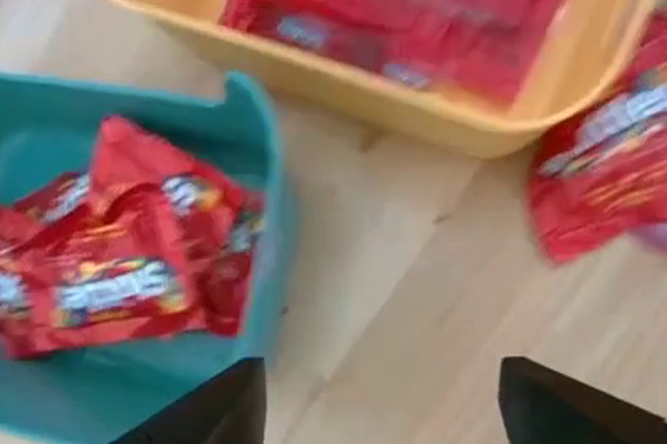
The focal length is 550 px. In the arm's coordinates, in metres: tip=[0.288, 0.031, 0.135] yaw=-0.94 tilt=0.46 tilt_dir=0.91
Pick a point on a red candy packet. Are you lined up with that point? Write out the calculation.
Red candy packet: at (645, 162)
Where the gripper would land: (402, 360)
Error right in the image ≈ 0.102 m
Error up in the image ≈ 0.083 m
Image right, in the arm's axes = (cos(yaw), sin(yaw)) = (cos(-0.94), sin(-0.94)) = (0.590, -0.808)
Image up, in the arm's axes = (-sin(yaw), cos(yaw)) = (0.808, 0.590)
Move = error right × image right + error up × image up = 0.102 × (0.590, -0.808) + 0.083 × (0.808, 0.590) = (0.127, -0.033) m
Goal = tip + move = (0.288, 0.031) + (0.127, -0.033) = (0.415, -0.002) m
Distance to move = √(0.127² + (-0.033)²) = 0.131 m
Lined up (within 0.02 m)? 0.131 ≥ 0.02, so no
